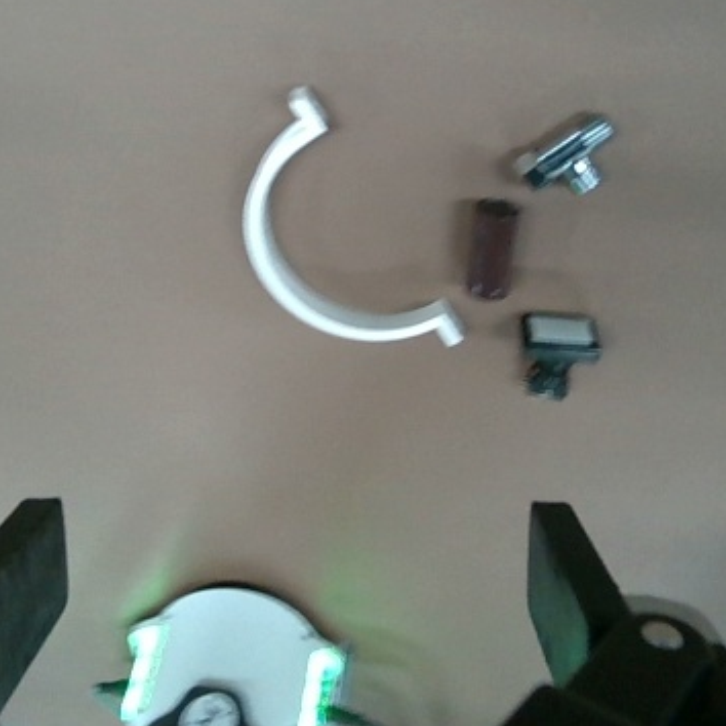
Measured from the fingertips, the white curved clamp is 15.1 inches away.
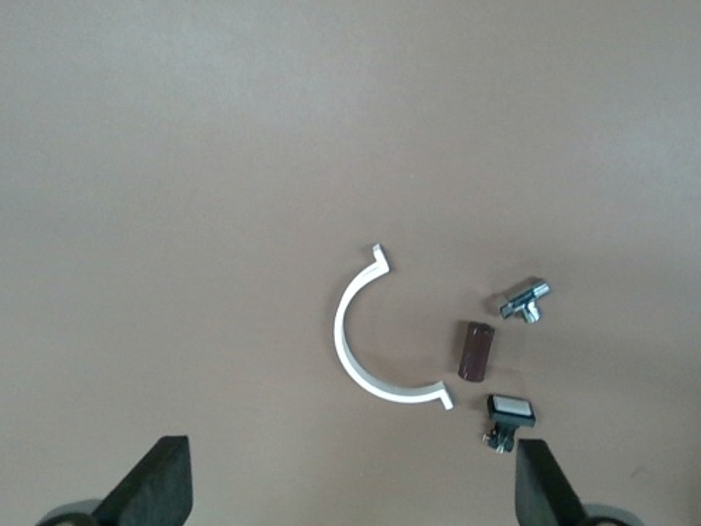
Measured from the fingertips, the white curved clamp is 16.9 inches away.
